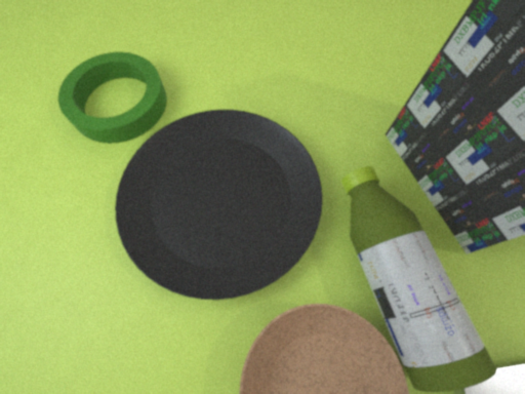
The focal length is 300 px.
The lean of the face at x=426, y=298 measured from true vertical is 77°.
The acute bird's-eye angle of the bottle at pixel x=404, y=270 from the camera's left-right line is 74°.
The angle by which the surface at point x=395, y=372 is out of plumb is 30°.
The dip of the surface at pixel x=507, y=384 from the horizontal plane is 0°.
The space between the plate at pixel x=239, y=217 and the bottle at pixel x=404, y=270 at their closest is 0.7 inches.
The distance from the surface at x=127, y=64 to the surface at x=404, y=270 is 13.4 inches.
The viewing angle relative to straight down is 23°.
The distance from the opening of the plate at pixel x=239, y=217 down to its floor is 0.5 inches.
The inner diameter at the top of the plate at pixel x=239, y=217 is 7.4 inches.
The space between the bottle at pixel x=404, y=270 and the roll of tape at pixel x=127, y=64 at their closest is 8.0 inches.
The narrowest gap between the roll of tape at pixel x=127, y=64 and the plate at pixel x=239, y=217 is 0.8 inches.
